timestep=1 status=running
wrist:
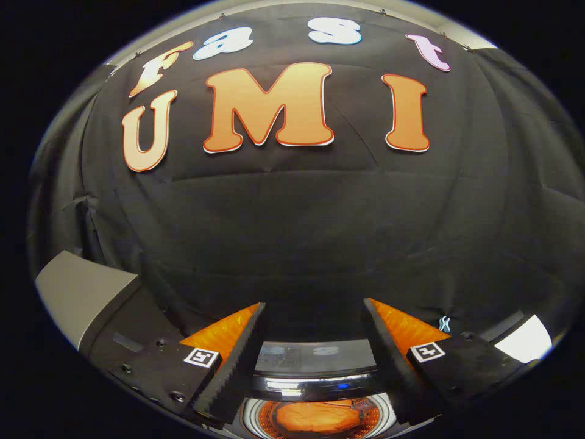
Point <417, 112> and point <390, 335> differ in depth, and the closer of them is point <390, 335>.
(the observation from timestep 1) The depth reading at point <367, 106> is 45cm.
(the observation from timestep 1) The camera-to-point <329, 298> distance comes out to 66cm.
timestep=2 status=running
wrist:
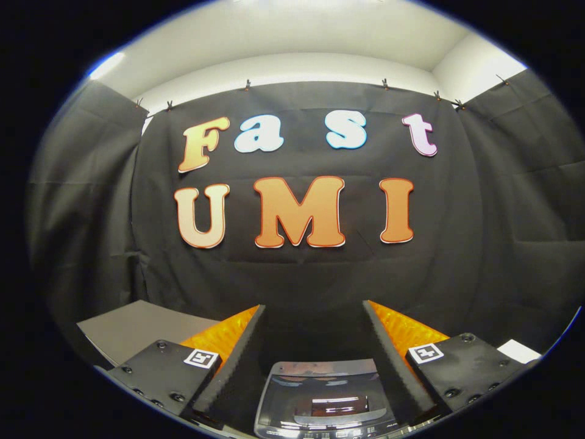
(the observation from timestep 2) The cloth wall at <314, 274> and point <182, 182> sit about 81cm from each other.
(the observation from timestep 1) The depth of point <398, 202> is 53cm.
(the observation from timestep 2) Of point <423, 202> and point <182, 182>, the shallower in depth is point <423, 202>.
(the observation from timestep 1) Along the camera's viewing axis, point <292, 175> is 54cm out.
